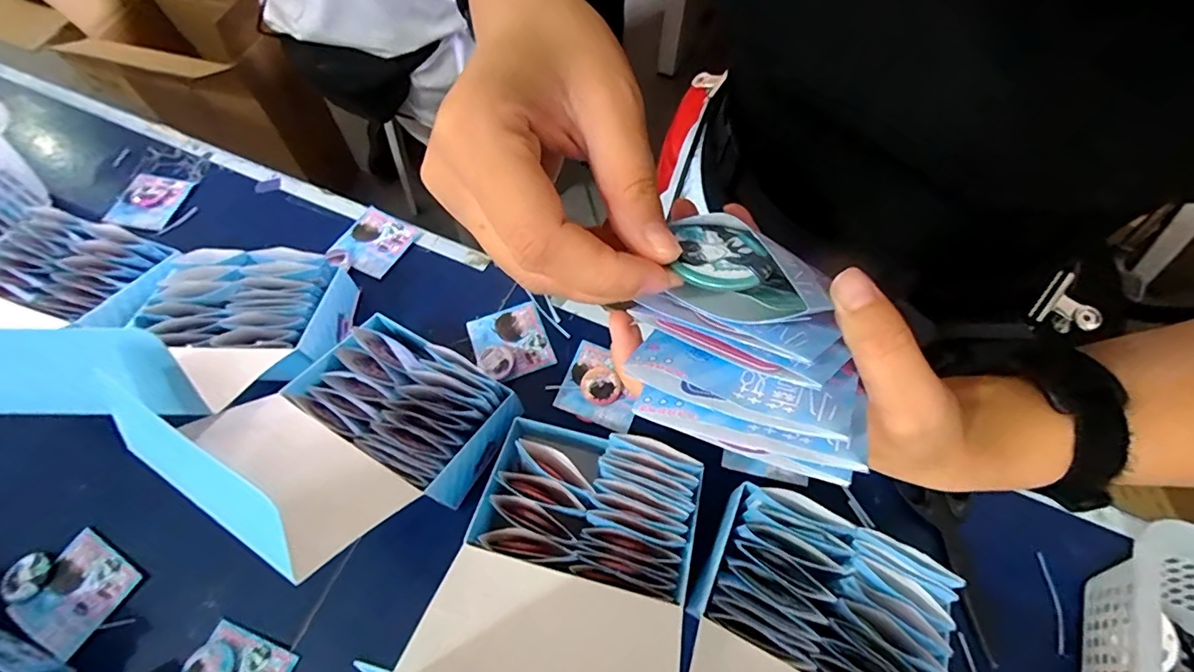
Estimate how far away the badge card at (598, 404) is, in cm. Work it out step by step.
Opposite edges: (559, 386), (632, 420)
Actual size ≈ 7.2 cm
Size in pixels = √((632 - 559)² + (420 - 386)²) = 81 px
Focal length ≈ 530 px
Depth = focal length · actual size / size in pixels = 530 · 7.2 / 81 = 47.1 cm
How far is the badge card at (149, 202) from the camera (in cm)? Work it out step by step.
Opposite edges: (103, 220), (195, 183)
Actual size ≈ 10.6 cm
Size in pixels = √((195 - 103)² + (220 - 183)²) = 99 px
Depth = focal length · actual size / size in pixels = 530 · 10.6 / 99 = 56.7 cm
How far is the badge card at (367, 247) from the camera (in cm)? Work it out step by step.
Opposite edges: (327, 253), (419, 232)
Actual size ≈ 9.8 cm
Size in pixels = √((419 - 327)² + (253 - 232)²) = 94 px
Depth = focal length · actual size / size in pixels = 530 · 9.8 / 94 = 55.3 cm
